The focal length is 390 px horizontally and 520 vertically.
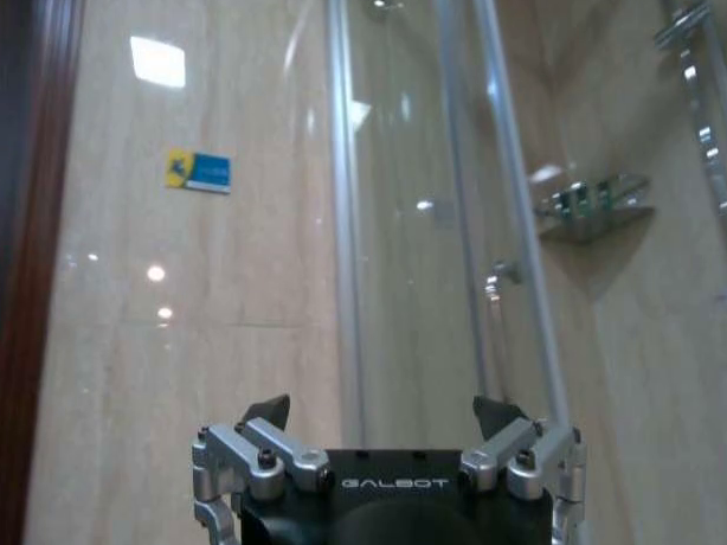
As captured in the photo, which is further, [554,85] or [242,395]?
[554,85]

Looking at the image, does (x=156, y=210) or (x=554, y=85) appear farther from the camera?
(x=554, y=85)

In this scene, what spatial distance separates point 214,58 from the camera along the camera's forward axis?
0.836m

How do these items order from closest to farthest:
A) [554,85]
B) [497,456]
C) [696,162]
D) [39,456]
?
[497,456]
[39,456]
[696,162]
[554,85]

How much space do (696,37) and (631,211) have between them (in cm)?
31.7

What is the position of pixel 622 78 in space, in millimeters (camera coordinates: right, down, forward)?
(719, -404, 1074)

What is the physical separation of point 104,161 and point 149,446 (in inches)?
15.51

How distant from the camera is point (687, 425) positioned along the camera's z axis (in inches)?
34.74

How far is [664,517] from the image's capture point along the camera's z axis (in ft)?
2.970

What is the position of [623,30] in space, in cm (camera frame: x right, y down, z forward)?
(72.5, -50.6, 108.0)

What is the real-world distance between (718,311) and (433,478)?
1.047m

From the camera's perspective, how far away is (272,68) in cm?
88.5

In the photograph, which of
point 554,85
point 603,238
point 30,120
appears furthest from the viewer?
point 554,85

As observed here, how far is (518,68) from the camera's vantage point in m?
1.237

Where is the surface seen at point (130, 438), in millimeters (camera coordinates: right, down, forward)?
(-375, 201, 614)

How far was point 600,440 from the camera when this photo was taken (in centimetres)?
102.1

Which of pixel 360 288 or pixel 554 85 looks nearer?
pixel 360 288

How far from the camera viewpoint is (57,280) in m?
0.623

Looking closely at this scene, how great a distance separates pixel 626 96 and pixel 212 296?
3.710 feet

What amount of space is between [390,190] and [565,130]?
2.369 feet

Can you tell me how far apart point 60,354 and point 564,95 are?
4.576 ft

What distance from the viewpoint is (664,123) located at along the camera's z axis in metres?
0.970

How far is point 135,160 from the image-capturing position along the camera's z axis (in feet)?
2.373
